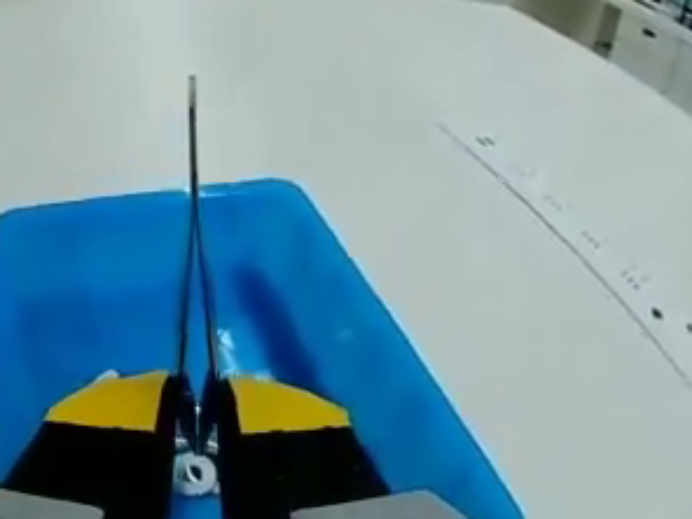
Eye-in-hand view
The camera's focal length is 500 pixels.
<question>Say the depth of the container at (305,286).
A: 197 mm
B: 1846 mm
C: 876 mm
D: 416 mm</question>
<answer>A</answer>
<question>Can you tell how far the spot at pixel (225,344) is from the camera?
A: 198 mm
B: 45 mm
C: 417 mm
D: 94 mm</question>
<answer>A</answer>
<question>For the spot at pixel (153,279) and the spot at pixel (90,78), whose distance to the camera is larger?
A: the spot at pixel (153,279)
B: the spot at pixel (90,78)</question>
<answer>B</answer>
